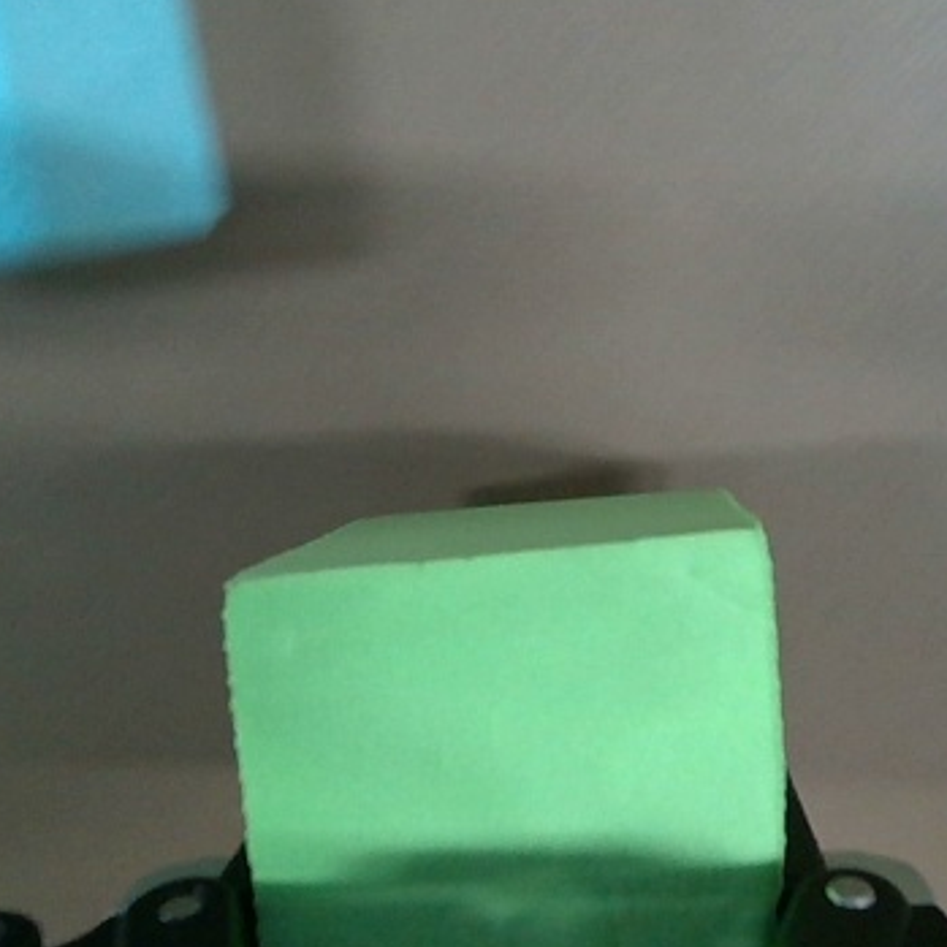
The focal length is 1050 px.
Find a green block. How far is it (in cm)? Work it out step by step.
Pixel: (508, 712)
Opposite edges: (245, 801), (781, 764)
Size in the image = √((781 - 245)² + (801 - 764)²) = 537 px
True size ≈ 5.8 cm
Depth = focal length · true size / size in the image = 1050 · 5.8 / 537 = 11.3 cm
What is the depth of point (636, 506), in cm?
15.5
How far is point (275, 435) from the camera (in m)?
0.196
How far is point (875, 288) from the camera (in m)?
0.187
